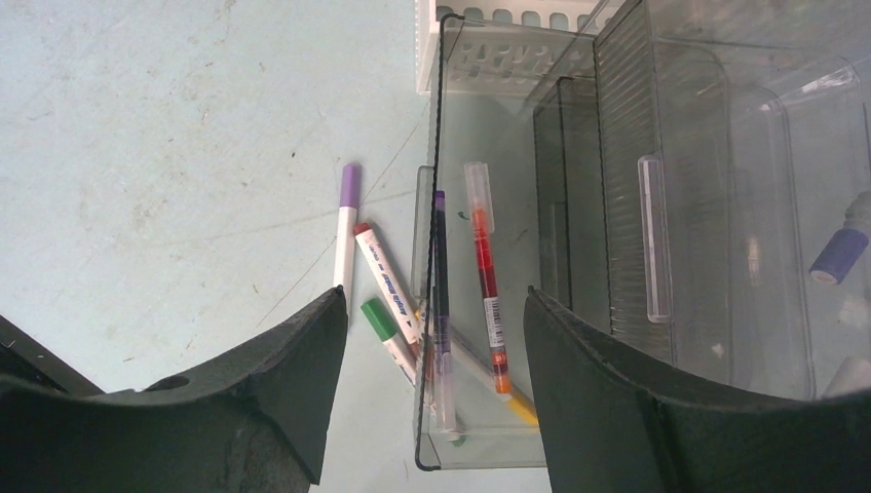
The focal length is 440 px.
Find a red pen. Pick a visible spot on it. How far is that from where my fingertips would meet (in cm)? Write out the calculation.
Where the fingertips would meet: at (434, 297), depth ≈ 14.9 cm
Red pen: at (476, 168), depth ≈ 27.5 cm
Forward = object depth - fingertip depth = 27.5 - 14.9 = 12.6 cm
Right of the fingertips ≈ 2.4 cm
Down from the fingertips ≈ -6.5 cm
Straight-line distance = √(forward² + right² + down²) = √(12.6² + 2.4² + (-6.5)²) = 14.4 cm
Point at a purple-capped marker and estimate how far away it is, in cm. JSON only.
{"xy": [349, 199], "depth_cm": 32.0}
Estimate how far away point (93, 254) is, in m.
0.303
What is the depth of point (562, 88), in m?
0.293
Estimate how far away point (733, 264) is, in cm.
29.5
